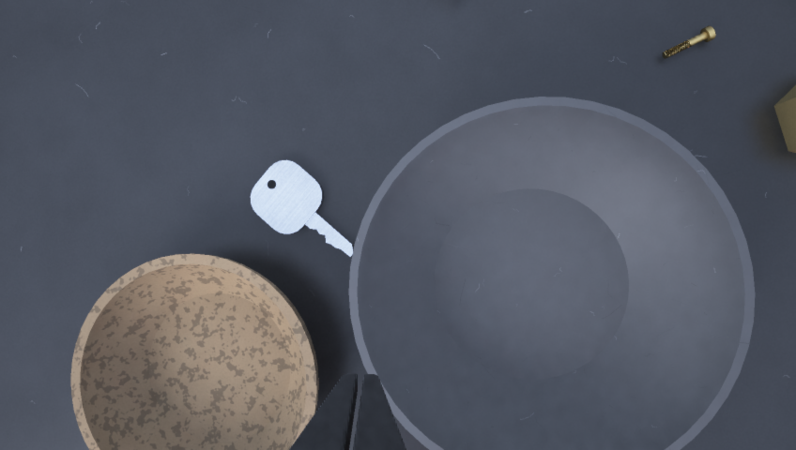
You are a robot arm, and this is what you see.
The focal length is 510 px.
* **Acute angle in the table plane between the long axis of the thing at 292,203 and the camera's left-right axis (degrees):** 41
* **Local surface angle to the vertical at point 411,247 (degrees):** 51
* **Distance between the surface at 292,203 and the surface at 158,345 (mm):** 88
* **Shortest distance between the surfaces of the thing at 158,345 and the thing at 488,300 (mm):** 21
